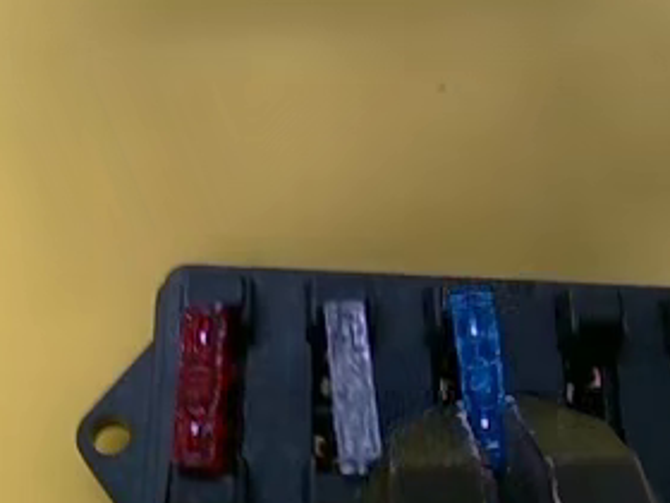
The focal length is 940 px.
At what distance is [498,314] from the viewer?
0.118 meters

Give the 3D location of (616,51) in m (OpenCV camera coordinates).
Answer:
(0.048, -0.034, 0.160)

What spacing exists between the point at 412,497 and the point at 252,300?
0.165 ft

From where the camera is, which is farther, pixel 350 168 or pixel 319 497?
pixel 350 168

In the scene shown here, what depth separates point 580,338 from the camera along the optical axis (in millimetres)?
117

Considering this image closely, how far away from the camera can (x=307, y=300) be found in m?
0.118

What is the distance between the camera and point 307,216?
0.139 meters

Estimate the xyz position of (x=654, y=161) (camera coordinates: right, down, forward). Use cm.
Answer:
(5.2, -1.5, 15.1)

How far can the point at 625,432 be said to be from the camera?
4.49 inches

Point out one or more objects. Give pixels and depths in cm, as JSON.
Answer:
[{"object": "blue fuse", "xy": [472, 348], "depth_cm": 10.7}]

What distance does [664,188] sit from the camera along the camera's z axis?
149mm

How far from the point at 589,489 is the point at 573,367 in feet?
0.164

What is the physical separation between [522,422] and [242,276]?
45 mm

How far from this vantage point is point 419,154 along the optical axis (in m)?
0.146

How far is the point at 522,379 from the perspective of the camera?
0.115 m

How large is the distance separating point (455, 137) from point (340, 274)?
0.131ft
